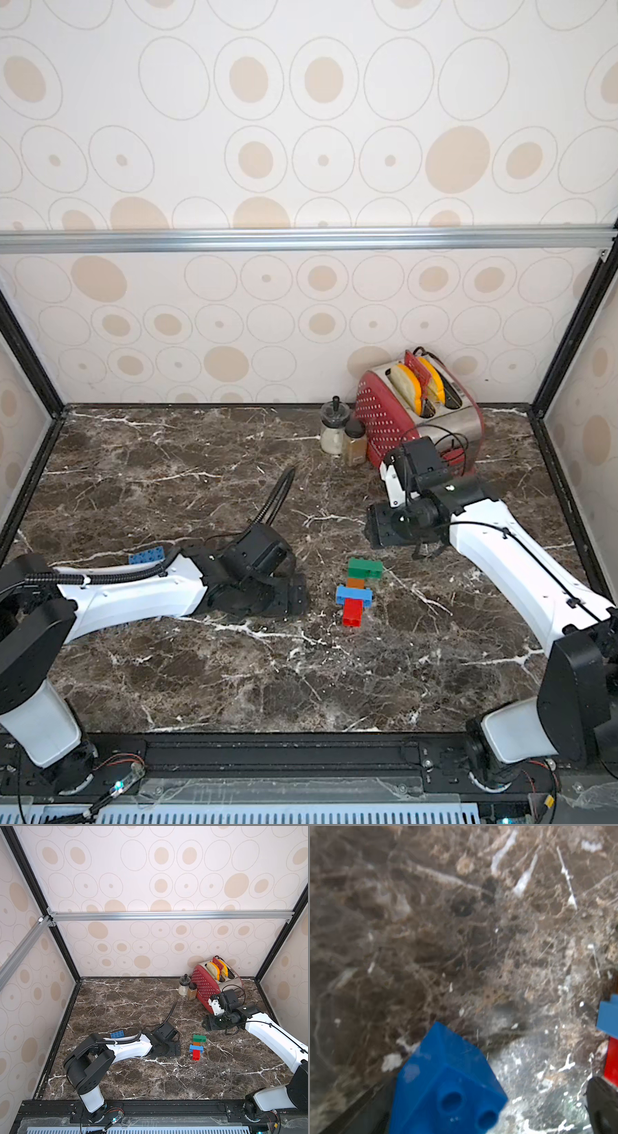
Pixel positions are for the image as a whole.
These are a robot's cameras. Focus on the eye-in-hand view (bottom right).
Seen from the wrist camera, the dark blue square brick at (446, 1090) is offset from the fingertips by 0.014m to the left.
